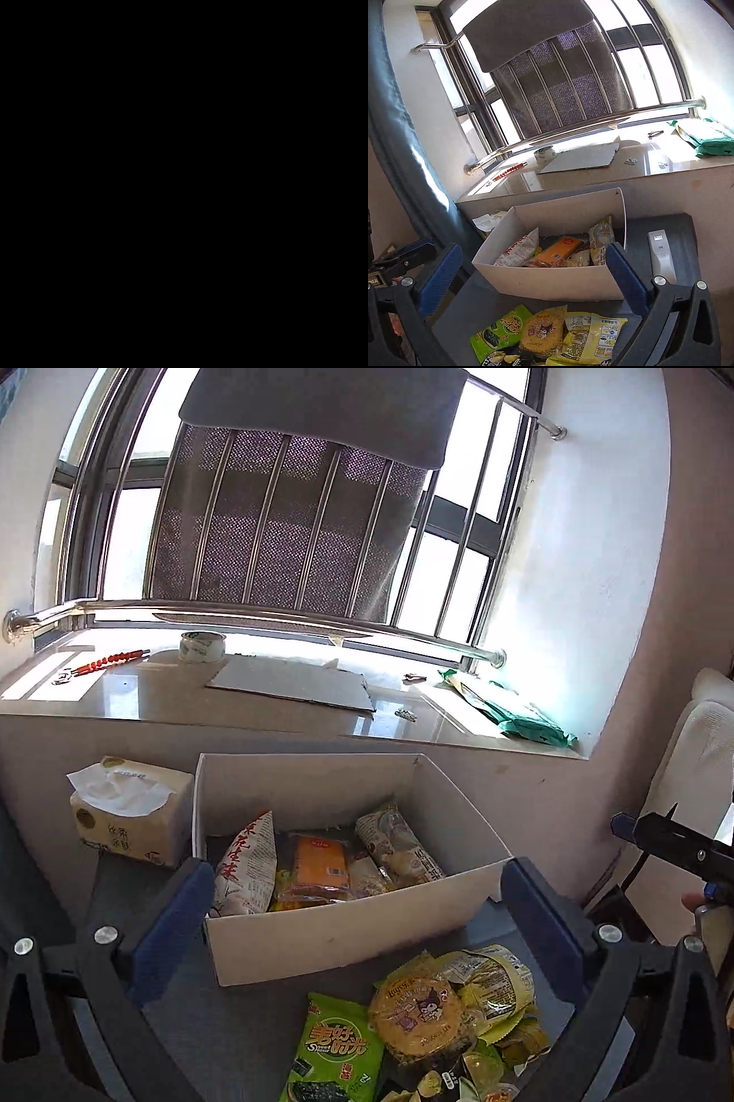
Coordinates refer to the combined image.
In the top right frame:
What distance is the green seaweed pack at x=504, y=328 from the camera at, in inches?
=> Roughly 9.4 in.
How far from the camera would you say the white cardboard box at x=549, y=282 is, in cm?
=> Roughly 25.3 cm from the viewpoint.
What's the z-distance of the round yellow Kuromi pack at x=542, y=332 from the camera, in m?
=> Somewhere near 0.200 m.
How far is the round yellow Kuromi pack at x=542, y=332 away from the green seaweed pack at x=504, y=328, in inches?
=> ~3.7 in
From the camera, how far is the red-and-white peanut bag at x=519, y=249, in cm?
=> The camera is 38.2 cm from the red-and-white peanut bag at x=519, y=249.
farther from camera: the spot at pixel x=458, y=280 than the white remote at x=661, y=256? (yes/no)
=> yes
